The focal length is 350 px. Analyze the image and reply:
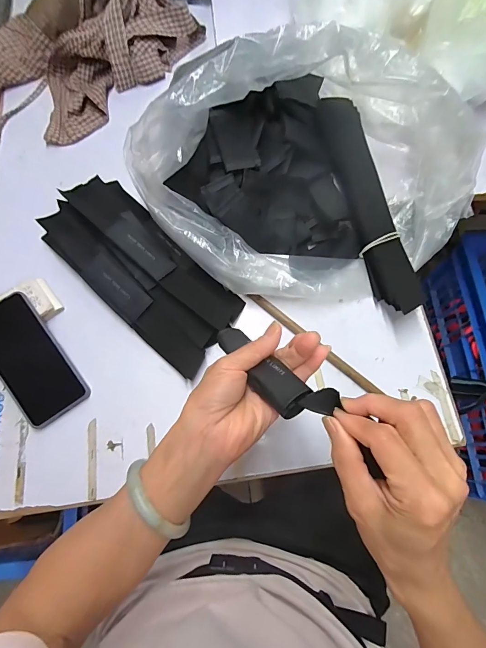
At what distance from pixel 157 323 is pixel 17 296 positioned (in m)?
0.184

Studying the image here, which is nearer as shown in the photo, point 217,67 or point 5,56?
point 217,67

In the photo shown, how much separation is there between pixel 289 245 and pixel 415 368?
0.766ft

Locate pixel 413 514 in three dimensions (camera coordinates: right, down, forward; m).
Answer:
(0.094, 0.105, 0.189)

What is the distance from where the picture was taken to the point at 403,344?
46.4cm

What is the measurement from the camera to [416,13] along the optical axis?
0.470 m

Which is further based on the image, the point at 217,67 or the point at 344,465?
the point at 217,67

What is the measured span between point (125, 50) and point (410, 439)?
0.706 metres

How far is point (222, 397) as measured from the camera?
0.886 ft

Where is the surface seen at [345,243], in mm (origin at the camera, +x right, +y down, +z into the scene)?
(148, -117, 507)

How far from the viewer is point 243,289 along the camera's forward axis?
47.2 cm

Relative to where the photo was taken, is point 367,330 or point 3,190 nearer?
point 367,330

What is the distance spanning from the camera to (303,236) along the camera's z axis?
503 millimetres

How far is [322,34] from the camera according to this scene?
38.0cm

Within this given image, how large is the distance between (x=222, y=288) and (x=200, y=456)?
0.277 metres

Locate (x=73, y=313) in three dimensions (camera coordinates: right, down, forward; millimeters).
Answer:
(-235, -15, 485)

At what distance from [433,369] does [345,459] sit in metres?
0.290

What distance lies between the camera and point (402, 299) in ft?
1.436

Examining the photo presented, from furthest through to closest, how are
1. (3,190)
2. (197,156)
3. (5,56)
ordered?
(5,56) → (3,190) → (197,156)

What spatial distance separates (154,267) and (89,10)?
0.505 meters

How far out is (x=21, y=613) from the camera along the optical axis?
0.255 m

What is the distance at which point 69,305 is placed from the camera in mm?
488

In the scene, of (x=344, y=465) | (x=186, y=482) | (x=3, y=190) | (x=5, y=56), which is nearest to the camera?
(x=344, y=465)
